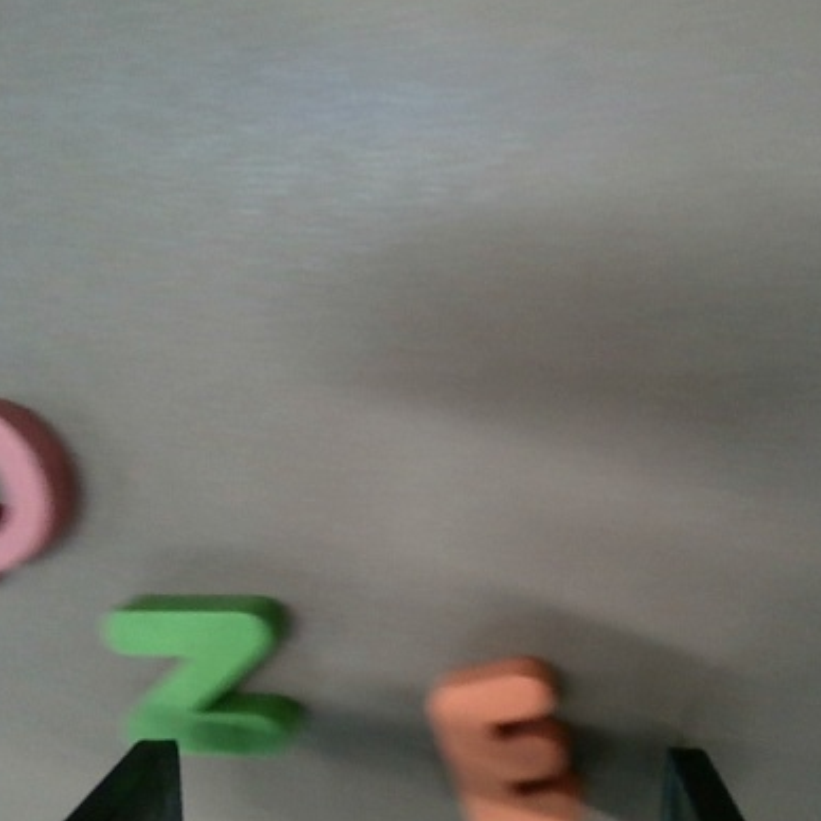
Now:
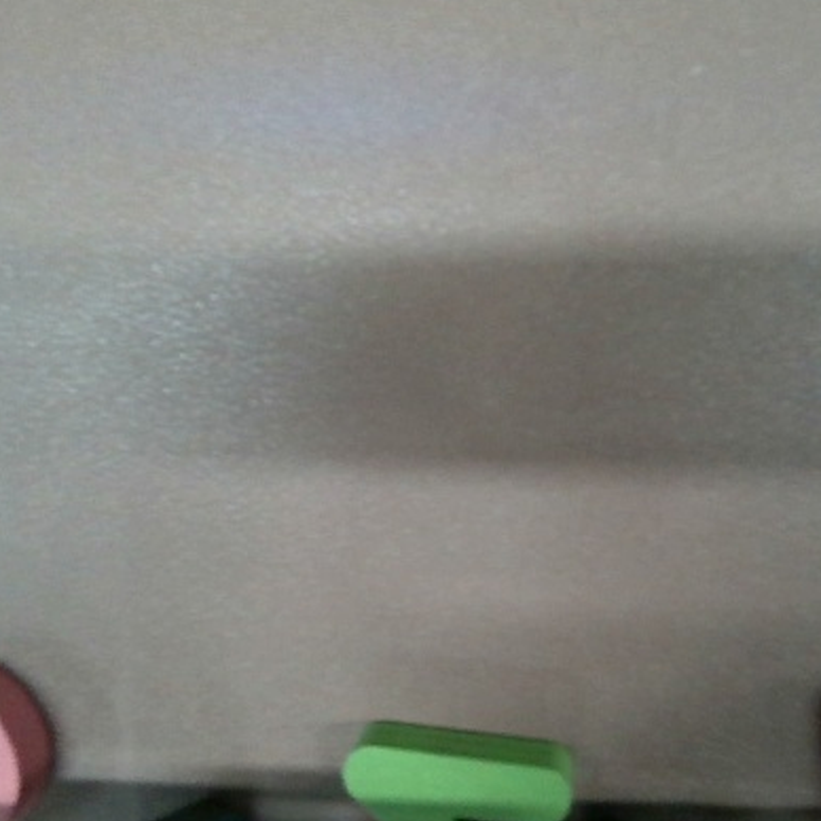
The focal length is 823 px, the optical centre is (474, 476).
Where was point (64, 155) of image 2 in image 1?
[188, 11]
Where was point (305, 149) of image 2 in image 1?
[391, 59]
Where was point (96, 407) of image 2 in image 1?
[168, 234]
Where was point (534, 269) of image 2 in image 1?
[555, 214]
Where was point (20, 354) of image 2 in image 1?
[115, 173]
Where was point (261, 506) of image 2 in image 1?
[284, 352]
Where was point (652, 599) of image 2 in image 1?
[580, 512]
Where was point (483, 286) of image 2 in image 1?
[509, 217]
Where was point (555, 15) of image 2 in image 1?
out of view
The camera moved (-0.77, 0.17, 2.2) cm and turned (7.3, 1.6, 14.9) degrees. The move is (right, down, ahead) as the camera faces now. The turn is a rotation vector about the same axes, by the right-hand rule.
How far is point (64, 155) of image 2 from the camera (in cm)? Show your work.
Match in image 1: (188, 11)
Lens distortion: small
With the camera's turn undone = (188, 11) rotated by (-7.3, -1.6, -14.9) degrees = (86, 221)
Disparity in y = 221 - 155 = 66 px
Pixels from centre = 221 - 476 = -255 px
Depth = (focal length · move down - pixels from centre · move ahead) / disparity = (823 · 0.17 - (-255) · 2.2) / 66 = (139.91 - (-561)) / 66 = 700.91 / 66 = 10.6 cm
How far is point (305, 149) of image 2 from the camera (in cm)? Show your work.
Match in image 1: (391, 59)
Lens distortion: small
With the camera's turn undone = (391, 59) rotated by (-7.3, -1.6, -14.9) degrees = (286, 217)
Disparity in y = 217 - 149 = 68 px
Pixels from centre = 217 - 476 = -259 px
Depth = (focal length · move down - pixels from centre · move ahead) / disparity = (823 · 0.17 - (-259) · 2.2) / 68 = (139.91 - (-569.8)) / 68 = 709.71 / 68 = 10.4 cm
